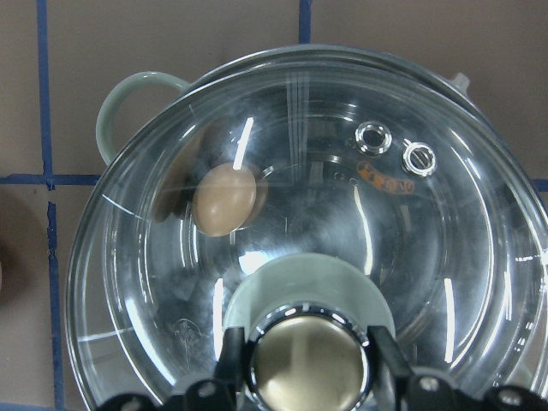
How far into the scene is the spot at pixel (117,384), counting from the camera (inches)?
About 8.2 in.
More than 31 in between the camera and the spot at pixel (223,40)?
No
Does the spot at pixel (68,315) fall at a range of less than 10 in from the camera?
Yes
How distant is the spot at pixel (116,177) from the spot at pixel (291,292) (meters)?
Roughly 0.114 m in a straight line.
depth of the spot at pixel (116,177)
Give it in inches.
Estimated at 8.3 in.
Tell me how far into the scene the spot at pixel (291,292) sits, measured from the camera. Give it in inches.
Estimated at 6.5 in.
